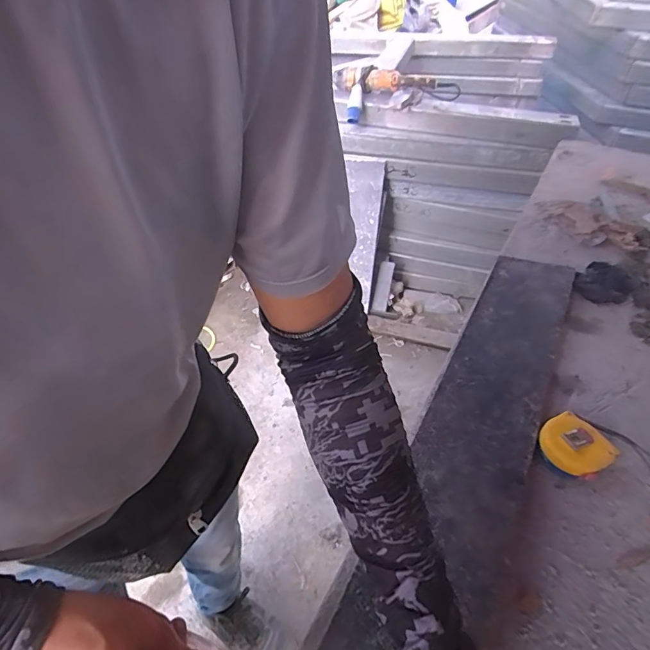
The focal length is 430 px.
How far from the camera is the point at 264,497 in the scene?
1311 millimetres

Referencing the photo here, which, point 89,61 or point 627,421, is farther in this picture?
point 627,421

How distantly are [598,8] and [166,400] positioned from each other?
273.5cm

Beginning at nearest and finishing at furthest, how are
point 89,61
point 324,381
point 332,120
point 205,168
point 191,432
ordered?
1. point 89,61
2. point 205,168
3. point 332,120
4. point 324,381
5. point 191,432

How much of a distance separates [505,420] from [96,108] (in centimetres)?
55.7

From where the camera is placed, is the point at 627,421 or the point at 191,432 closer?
the point at 191,432

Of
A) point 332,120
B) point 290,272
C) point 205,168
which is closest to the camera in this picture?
point 205,168

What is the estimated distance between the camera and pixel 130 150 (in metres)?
0.176

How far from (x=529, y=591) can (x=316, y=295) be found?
0.378 m

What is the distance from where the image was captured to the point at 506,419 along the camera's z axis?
1.857ft

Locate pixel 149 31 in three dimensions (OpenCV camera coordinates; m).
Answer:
(-0.064, -0.107, 0.158)

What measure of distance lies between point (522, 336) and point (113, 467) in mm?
623

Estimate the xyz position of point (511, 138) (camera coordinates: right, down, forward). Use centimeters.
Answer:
(67.7, -67.4, 157.0)

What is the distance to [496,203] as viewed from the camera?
63.33 inches

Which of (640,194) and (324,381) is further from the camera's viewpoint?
(640,194)

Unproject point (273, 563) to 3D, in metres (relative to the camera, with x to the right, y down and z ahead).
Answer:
(-0.142, 0.657, 1.196)

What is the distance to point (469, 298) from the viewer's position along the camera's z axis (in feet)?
6.393

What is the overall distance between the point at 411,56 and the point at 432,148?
133.9cm

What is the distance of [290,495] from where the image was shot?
1.368 metres

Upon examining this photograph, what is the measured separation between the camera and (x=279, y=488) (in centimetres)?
136.1

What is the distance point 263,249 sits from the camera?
25.4 cm

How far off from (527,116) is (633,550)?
149.2cm

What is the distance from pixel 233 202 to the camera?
22.9cm
